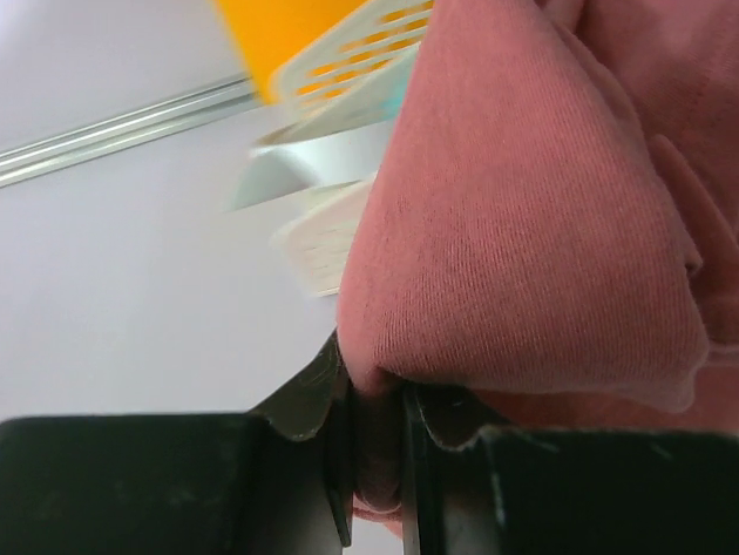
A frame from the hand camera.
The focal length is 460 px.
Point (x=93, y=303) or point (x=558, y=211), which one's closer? Point (x=558, y=211).
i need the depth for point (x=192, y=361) 36.0 centimeters.
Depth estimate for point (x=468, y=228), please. 10.7 centimeters.
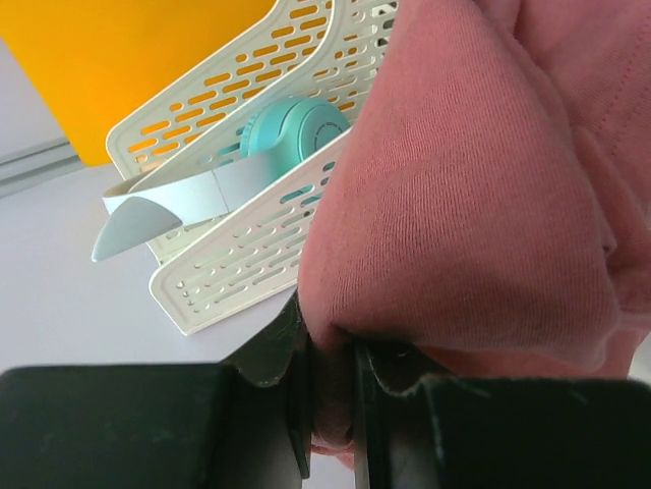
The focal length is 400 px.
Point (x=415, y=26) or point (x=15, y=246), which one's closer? Point (x=415, y=26).
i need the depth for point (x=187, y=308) 28.7 centimeters.
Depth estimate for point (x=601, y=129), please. 12.8 centimeters.
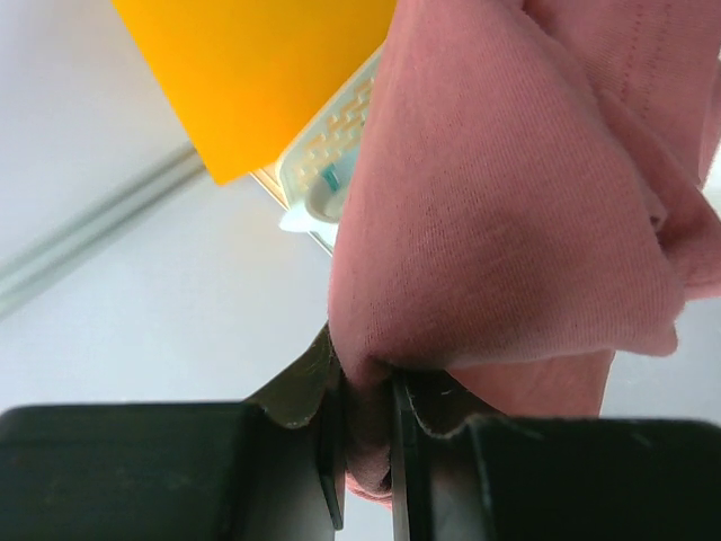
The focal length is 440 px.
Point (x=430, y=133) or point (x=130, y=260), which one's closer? Point (x=430, y=133).
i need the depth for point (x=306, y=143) 40.7 centimeters.
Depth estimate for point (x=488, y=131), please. 10.7 centimeters.
